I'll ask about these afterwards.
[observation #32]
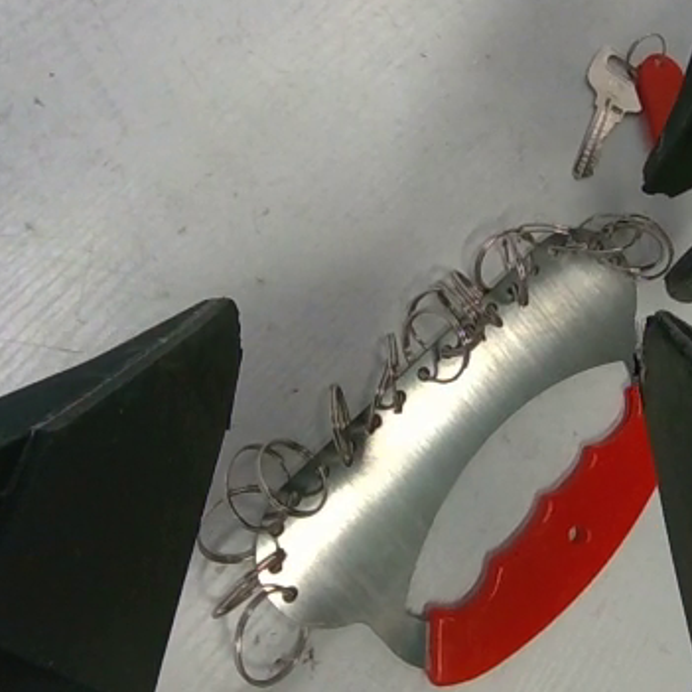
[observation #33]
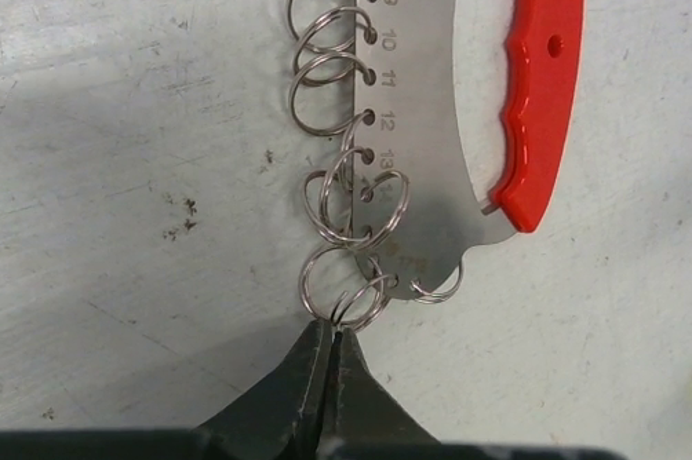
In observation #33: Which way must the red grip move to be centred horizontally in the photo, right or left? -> Left.
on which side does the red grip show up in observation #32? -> Right.
